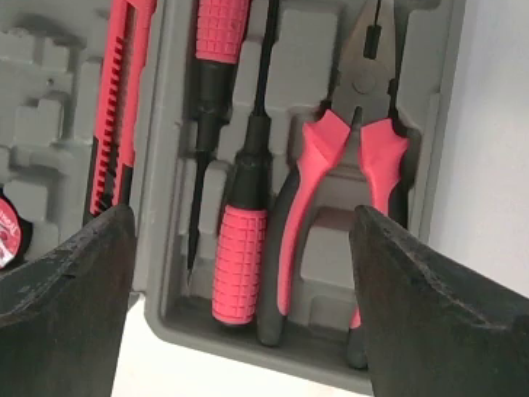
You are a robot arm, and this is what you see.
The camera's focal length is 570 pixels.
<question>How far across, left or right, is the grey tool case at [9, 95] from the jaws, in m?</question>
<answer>Left: 0.126 m</answer>
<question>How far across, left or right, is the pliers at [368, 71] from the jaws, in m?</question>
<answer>Right: 0.053 m</answer>
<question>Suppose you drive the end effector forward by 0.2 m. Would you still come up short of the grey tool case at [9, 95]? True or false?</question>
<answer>False</answer>
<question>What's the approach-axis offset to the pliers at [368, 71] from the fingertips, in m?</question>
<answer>0.094 m</answer>
